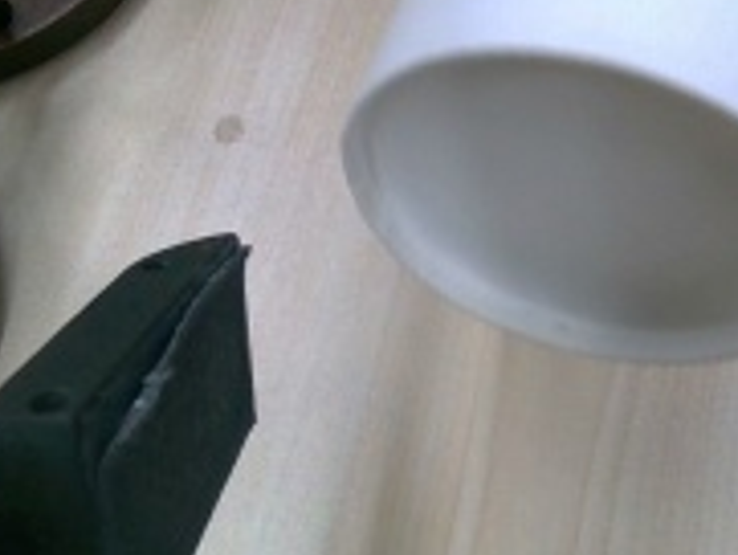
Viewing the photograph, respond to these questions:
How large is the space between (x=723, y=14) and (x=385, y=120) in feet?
0.113

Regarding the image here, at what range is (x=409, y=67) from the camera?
0.268 ft

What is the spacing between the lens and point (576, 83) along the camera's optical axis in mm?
76

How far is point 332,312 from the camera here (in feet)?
0.593

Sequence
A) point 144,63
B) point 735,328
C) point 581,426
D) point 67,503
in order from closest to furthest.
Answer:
1. point 67,503
2. point 735,328
3. point 581,426
4. point 144,63

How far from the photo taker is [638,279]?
0.098 meters

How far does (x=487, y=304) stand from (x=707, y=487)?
0.282 ft

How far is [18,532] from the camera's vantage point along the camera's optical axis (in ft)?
0.226

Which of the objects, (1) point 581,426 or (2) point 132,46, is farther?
(2) point 132,46

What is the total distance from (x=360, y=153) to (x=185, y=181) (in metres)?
0.100

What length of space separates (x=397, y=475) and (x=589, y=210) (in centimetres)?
9.3

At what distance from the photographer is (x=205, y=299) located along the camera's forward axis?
0.087 metres

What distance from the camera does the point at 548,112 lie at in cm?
8.1

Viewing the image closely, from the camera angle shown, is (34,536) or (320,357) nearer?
(34,536)

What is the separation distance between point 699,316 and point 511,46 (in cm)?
4.2

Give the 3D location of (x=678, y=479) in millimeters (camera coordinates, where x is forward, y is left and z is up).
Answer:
(169, -61, -39)

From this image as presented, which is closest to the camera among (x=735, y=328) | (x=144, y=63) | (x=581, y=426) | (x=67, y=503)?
(x=67, y=503)

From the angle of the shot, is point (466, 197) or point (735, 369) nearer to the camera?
point (466, 197)

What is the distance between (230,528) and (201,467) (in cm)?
9.0

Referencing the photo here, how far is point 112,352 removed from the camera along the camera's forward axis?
7.6 centimetres

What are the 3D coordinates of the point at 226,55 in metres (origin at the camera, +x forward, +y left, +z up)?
(0.197, 0.031, 0.049)

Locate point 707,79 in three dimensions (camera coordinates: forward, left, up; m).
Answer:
(0.070, -0.028, 0.017)

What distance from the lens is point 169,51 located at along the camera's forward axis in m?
0.198
